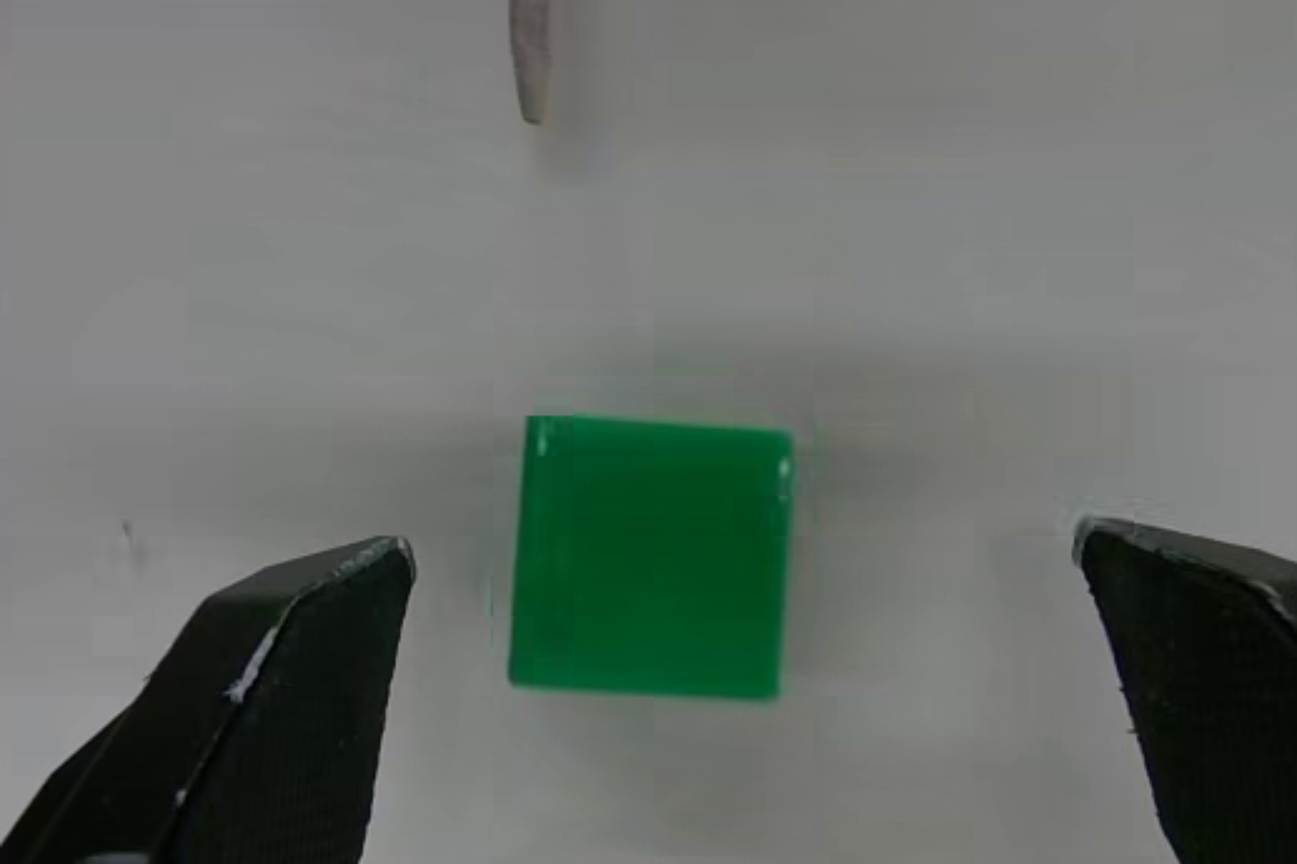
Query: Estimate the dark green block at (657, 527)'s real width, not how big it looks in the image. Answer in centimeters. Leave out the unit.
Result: 2.8
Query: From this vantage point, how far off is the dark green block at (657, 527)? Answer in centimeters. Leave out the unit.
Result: 10.2
